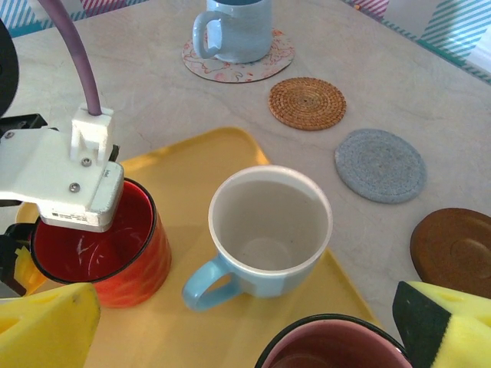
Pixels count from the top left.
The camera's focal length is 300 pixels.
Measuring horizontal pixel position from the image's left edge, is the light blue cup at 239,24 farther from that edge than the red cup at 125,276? Yes.
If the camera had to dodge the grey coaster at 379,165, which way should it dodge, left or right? Left.
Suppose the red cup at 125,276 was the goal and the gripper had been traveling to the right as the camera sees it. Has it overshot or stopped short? Overshot.
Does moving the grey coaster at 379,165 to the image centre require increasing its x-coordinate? No.
